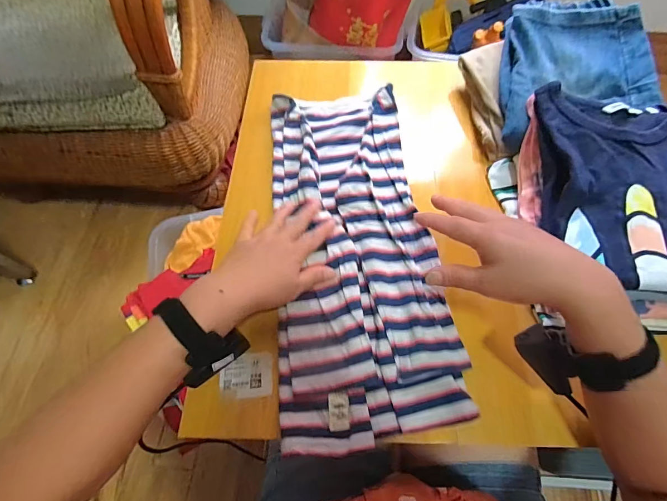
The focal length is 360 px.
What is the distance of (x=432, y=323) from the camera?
0.40 meters

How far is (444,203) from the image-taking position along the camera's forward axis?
37.8 cm

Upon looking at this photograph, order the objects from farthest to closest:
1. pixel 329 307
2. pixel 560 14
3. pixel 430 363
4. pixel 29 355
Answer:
pixel 29 355
pixel 560 14
pixel 329 307
pixel 430 363

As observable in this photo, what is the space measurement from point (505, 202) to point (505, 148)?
82mm

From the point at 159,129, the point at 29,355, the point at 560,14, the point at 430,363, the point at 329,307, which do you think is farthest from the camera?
the point at 29,355

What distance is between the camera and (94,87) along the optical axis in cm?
75.6

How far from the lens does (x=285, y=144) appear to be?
548 millimetres

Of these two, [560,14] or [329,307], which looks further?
[560,14]

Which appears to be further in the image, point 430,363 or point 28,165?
point 28,165

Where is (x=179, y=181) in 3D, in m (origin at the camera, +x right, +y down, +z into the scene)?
(-0.365, -0.161, 0.894)

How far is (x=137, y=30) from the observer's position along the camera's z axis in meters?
0.70

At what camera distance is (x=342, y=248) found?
0.45 m

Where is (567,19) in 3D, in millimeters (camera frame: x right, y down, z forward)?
(342, -334, 519)

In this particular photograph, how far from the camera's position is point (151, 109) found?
786 mm

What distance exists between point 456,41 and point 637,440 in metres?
1.12

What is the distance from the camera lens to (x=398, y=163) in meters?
0.52

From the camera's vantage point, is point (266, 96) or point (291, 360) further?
point (266, 96)

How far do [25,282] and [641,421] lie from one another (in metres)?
1.35

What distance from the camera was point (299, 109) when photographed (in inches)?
22.45

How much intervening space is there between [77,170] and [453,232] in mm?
933

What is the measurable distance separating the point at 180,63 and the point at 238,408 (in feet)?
2.62

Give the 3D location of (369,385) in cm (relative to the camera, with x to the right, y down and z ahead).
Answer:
(4.1, 14.9, 38.1)

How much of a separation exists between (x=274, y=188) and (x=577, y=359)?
0.41 meters
